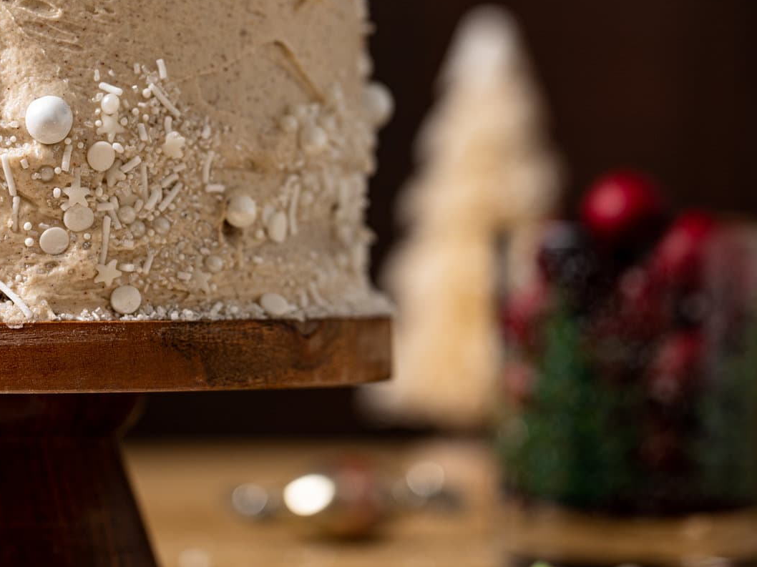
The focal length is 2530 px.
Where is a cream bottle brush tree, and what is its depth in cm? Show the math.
Position in the image: (468, 226)
Edges: (433, 422), (504, 11)
Size in the image = sqrt((504 - 433)^2 + (422 - 11)^2) = 417 px
Real size: about 14.4 cm
Distance = focal length * real size / size in the image = 2530 * 14.4 / 417 = 87.4 cm
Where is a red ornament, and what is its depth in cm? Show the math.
Position in the image: (624, 211)
Edges: (582, 205), (665, 217)
Size in the image = sqrt((665 - 582)^2 + (217 - 205)^2) = 84 px
Real size: about 2.2 cm
Distance = focal length * real size / size in the image = 2530 * 2.2 / 84 = 66.3 cm
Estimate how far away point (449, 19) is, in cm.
98.1
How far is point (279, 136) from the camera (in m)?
0.521
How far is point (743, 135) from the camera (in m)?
0.973
